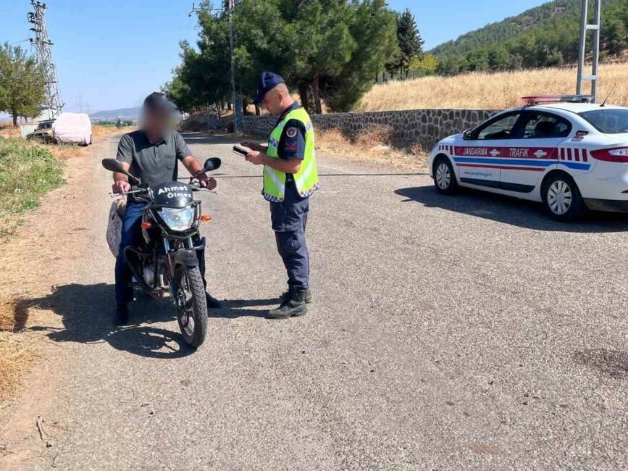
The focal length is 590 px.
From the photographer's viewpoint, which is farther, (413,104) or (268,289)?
(413,104)

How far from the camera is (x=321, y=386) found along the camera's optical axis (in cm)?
358

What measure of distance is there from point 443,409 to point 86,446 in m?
1.91

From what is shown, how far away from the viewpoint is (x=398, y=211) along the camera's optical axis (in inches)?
343

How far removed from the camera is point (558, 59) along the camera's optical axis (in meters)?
60.3

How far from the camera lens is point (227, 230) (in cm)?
814

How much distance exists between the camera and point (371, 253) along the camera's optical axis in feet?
21.3

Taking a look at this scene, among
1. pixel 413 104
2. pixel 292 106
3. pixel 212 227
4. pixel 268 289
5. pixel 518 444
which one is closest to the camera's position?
pixel 518 444

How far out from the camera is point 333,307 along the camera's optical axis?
4.91 metres

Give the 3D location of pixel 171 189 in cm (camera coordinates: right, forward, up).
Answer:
(-99, 411, 32)

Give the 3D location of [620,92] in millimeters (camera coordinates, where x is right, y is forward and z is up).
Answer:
(9257, 17819, 4323)

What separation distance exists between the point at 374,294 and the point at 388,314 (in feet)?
1.59

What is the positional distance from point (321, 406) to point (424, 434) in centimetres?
62

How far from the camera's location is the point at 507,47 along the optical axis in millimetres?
76204

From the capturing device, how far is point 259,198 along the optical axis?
1076 cm

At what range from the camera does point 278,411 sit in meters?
3.34

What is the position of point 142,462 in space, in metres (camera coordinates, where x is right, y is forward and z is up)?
(-0.84, 2.91, -1.11)

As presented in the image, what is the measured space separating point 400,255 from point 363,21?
22.8 m

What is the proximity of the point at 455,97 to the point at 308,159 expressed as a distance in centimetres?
2246

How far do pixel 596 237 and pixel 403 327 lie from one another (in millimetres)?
3489

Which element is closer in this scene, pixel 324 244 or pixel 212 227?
pixel 324 244

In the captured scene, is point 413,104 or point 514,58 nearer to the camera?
point 413,104

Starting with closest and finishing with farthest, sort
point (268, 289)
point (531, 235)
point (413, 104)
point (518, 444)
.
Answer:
point (518, 444), point (268, 289), point (531, 235), point (413, 104)
